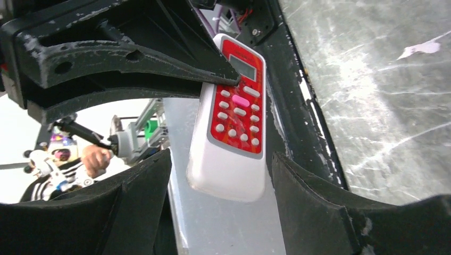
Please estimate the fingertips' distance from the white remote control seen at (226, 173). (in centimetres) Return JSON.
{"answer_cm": 1.4}
